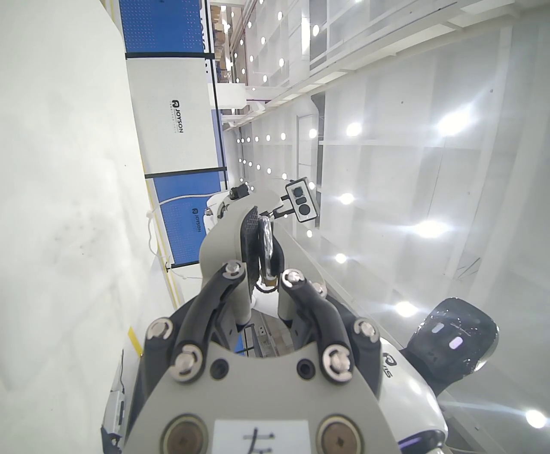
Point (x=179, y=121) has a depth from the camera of 2.73 meters.
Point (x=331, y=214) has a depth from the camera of 9.67 meters.
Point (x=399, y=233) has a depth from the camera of 7.02 meters.
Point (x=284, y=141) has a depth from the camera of 11.51 meters.
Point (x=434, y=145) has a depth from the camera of 5.54 meters.
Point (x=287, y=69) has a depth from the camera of 9.55 meters.
